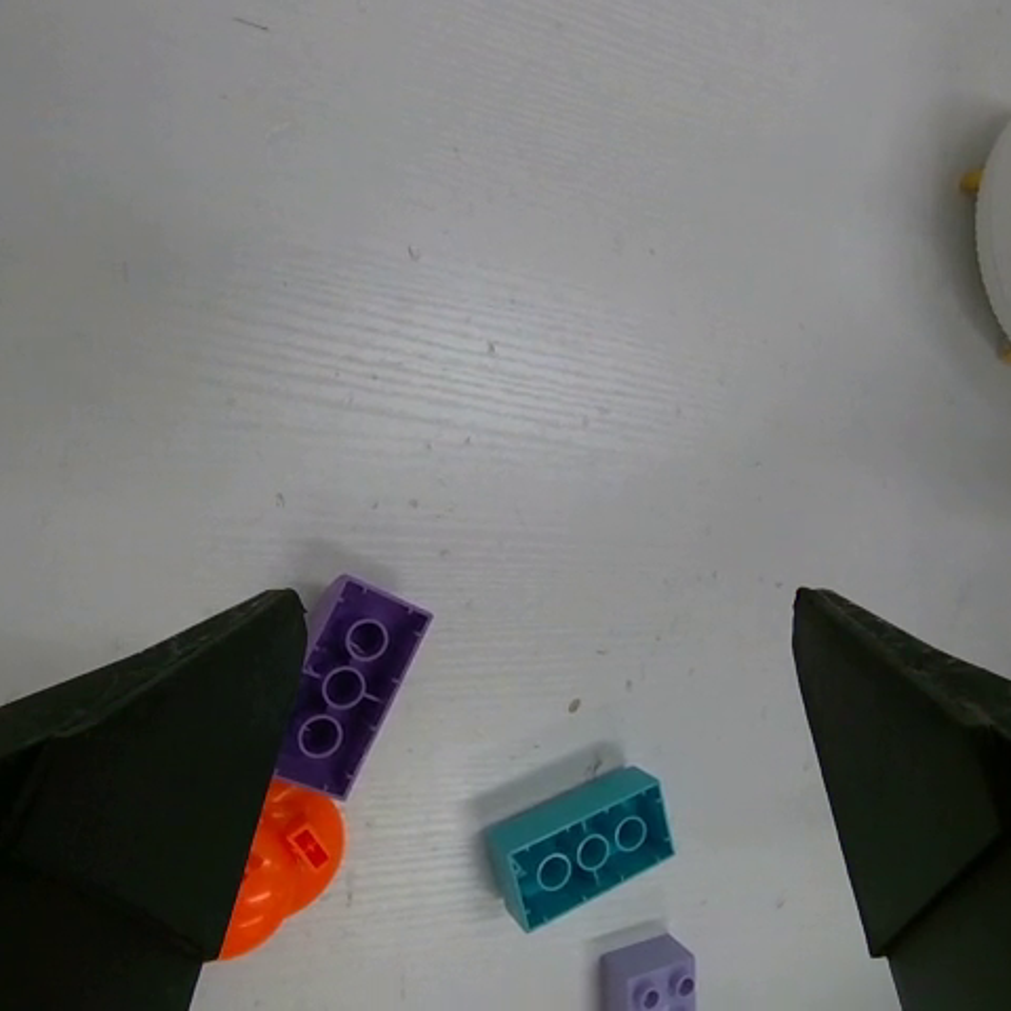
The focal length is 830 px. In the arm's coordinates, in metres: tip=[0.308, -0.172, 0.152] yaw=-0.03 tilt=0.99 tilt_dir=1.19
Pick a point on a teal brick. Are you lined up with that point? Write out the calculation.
Teal brick: at (580, 847)
Where the gripper would land, going straight down: (365, 572)
Gap right in the picture ≈ 0.071 m
Gap up in the picture ≈ -0.100 m
Picture right, in the arm's axes = (cos(yaw), sin(yaw)) = (cos(-0.03), sin(-0.03)) = (1.000, -0.030)
Picture up, in the arm's axes = (-sin(yaw), cos(yaw)) = (0.030, 1.000)
Move = gap right × picture right + gap up × picture up = 0.071 × (1.000, -0.030) + (-0.100) × (0.030, 1.000) = (0.068, -0.102) m
Goal = tip + move = (0.308, -0.172) + (0.068, -0.102) = (0.376, -0.274) m
Length of the move = √(0.068² + (-0.102)²) = 0.123 m
Lined up (within 0.02 m)? 0.123 ≥ 0.02, so no
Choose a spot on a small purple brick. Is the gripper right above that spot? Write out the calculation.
Small purple brick: at (647, 980)
Where the gripper would land, going straight down: (365, 572)
Gap right in the picture ≈ 0.102 m
Gap up in the picture ≈ -0.158 m
Picture right, in the arm's axes = (cos(yaw), sin(yaw)) = (cos(-0.03), sin(-0.03)) = (1.000, -0.030)
Picture up, in the arm's axes = (-sin(yaw), cos(yaw)) = (0.030, 1.000)
Move = gap right × picture right + gap up × picture up = 0.102 × (1.000, -0.030) + (-0.158) × (0.030, 1.000) = (0.097, -0.161) m
Goal = tip + move = (0.308, -0.172) + (0.097, -0.161) = (0.405, -0.333) m
Length of the move = √(0.097² + (-0.161)²) = 0.188 m
Lined up (within 0.02 m)? 0.188 ≥ 0.02, so no
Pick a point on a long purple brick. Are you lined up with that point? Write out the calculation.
Long purple brick: at (350, 685)
Where the gripper would land, going straight down: (365, 572)
Gap right in the picture ≈ -0.008 m
Gap up in the picture ≈ -0.034 m
Picture right, in the arm's axes = (cos(yaw), sin(yaw)) = (cos(-0.03), sin(-0.03)) = (1.000, -0.030)
Picture up, in the arm's axes = (-sin(yaw), cos(yaw)) = (0.030, 1.000)
Move = gap right × picture right + gap up × picture up = -0.008 × (1.000, -0.030) + (-0.034) × (0.030, 1.000) = (-0.009, -0.034) m
Goal = tip + move = (0.308, -0.172) + (-0.009, -0.034) = (0.299, -0.206) m
Length of the move = √((-0.009)² + (-0.034)²) = 0.035 m
Lined up (within 0.02 m)? 0.035 ≥ 0.02, so no
